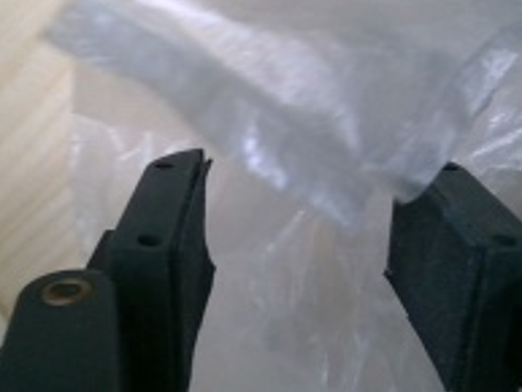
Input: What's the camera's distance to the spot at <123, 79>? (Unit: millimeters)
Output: 180 millimeters
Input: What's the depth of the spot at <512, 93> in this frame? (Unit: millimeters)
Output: 153 millimeters
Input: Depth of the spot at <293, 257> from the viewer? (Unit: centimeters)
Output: 15.9 centimeters
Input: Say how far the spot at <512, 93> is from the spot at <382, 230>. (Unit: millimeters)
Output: 49 millimeters
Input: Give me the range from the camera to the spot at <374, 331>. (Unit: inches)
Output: 5.8 inches
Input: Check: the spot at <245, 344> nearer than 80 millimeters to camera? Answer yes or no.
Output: No
